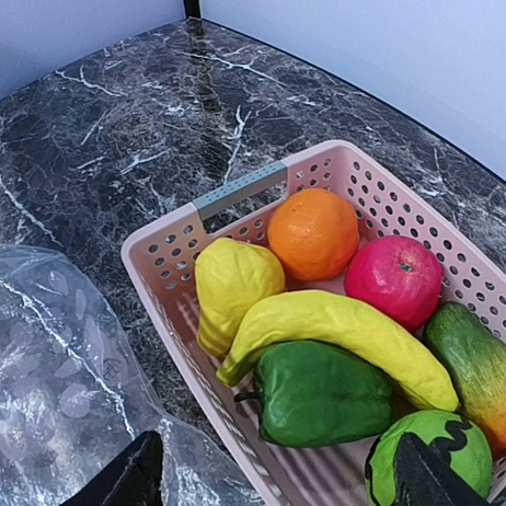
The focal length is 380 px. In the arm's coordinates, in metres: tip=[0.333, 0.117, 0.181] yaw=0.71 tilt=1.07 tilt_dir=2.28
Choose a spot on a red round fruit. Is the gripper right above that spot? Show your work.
Red round fruit: pixel (393, 274)
Going straight down, the gripper lands at: (278, 480)
Offset right in the picture: about 0.078 m
Offset up in the picture: about 0.128 m
Picture right, in the arm's axes = (cos(yaw), sin(yaw)) = (cos(0.71), sin(0.71)) = (0.758, 0.652)
Picture up, in the arm's axes = (-sin(yaw), cos(yaw)) = (-0.652, 0.758)
Move = offset right * picture right + offset up * picture up = 0.078 * (0.758, 0.652) + 0.128 * (-0.652, 0.758) = (-0.024, 0.148) m
New position = tip + move = (0.333, 0.117) + (-0.024, 0.148) = (0.309, 0.265) m
Distance to move = sqrt((-0.024)^2 + 0.148^2) = 0.150 m
Lined up (within 0.02 m)? 0.150 >= 0.02, so no
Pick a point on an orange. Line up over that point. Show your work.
Orange: pixel (313, 229)
Going straight down, the gripper lands at: (278, 480)
Offset right in the picture: about 0.025 m
Offset up in the picture: about 0.169 m
Picture right, in the arm's axes = (cos(yaw), sin(yaw)) = (cos(0.71), sin(0.71)) = (0.758, 0.652)
Picture up, in the arm's axes = (-sin(yaw), cos(yaw)) = (-0.652, 0.758)
Move = offset right * picture right + offset up * picture up = 0.025 * (0.758, 0.652) + 0.169 * (-0.652, 0.758) = (-0.091, 0.144) m
New position = tip + move = (0.333, 0.117) + (-0.091, 0.144) = (0.242, 0.261) m
Distance to move = sqrt((-0.091)^2 + 0.144^2) = 0.170 m
Lined up already (within 0.02 m)? 0.170 >= 0.02, so no
